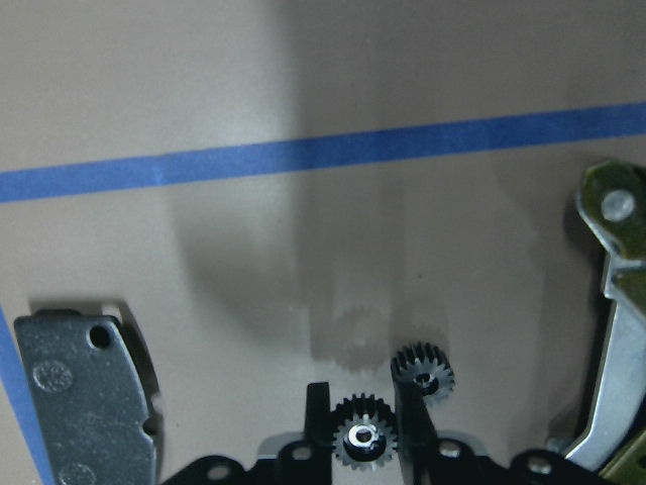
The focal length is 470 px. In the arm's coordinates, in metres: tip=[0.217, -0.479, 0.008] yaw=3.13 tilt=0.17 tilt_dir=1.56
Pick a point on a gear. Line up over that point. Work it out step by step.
Gear: at (364, 442)
Spot straight below the gripper: (358, 383)
Gap right in the picture ≈ -0.001 m
Gap up in the picture ≈ 0.007 m, after correcting for the viewing angle (in raw pixels, the point is below the landing spot)
Picture right, in the arm's axes = (cos(yaw), sin(yaw)) = (cos(3.13), sin(3.13)) = (-1.000, 0.012)
Picture up, in the arm's axes = (-sin(yaw), cos(yaw)) = (-0.012, -1.000)
Move = gap right × picture right + gap up × picture up = -0.001 × (-1.000, 0.012) + 0.007 × (-0.012, -1.000) = (0.001, -0.007) m
Target = tip + move = (0.217, -0.479) + (0.001, -0.007) = (0.218, -0.486) m
Distance to move = √(0.001² + (-0.007)²) = 0.007 m
Already lined up (within 0.02 m)? 0.007 < 0.02, so yes
